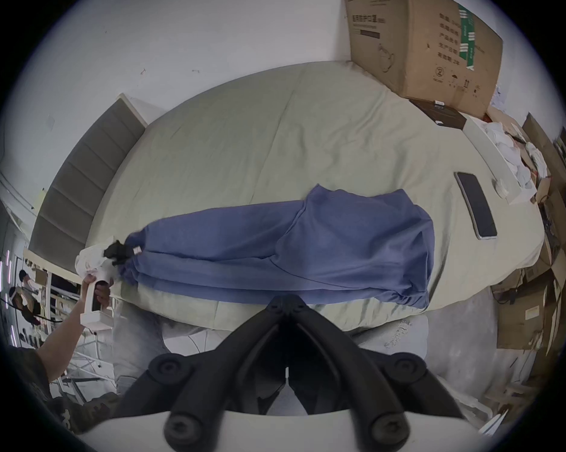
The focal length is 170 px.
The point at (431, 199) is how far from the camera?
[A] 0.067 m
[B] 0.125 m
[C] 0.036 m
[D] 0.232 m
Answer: [D]
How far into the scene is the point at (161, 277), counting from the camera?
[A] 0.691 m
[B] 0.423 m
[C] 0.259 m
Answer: [C]
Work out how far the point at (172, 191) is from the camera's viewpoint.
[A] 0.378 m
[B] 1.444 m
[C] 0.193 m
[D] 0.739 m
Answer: [A]
